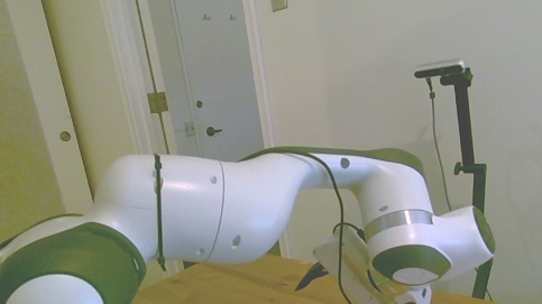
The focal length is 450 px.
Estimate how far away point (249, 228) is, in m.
0.425
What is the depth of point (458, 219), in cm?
56.6
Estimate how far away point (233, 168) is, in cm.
44.3
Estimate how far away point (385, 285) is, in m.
0.654
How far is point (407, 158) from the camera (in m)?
0.590
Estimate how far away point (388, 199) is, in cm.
56.0
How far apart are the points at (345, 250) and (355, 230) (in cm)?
3.7
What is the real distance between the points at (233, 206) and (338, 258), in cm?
32.3
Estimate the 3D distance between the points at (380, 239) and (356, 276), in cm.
17.6
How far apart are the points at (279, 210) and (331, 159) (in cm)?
12.9
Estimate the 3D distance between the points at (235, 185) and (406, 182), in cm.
24.6
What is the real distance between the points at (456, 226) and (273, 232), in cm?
25.1
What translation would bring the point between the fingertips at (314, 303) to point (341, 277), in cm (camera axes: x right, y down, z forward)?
4.0, -6.2, -8.6
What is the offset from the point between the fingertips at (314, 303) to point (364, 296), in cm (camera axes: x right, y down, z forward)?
7.7, -3.1, -8.6
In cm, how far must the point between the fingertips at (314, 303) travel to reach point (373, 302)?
12.8
